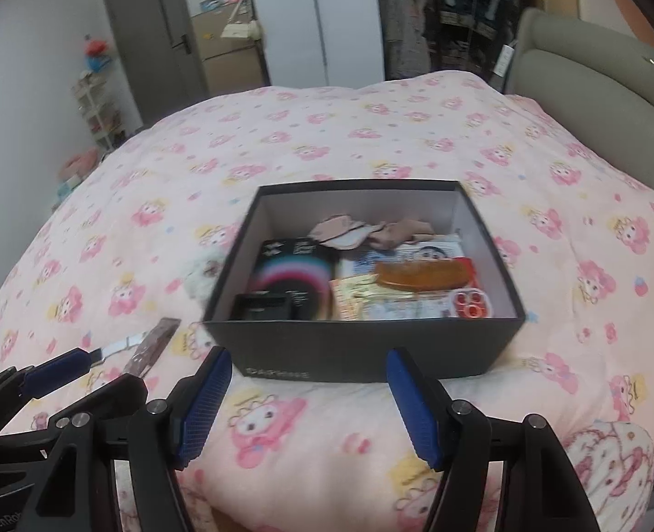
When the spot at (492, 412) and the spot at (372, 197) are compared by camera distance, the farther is the spot at (372, 197).
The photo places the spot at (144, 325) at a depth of 14.0 in.
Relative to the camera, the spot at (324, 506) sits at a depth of 7.1 in.
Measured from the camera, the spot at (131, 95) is 76.5 in away.
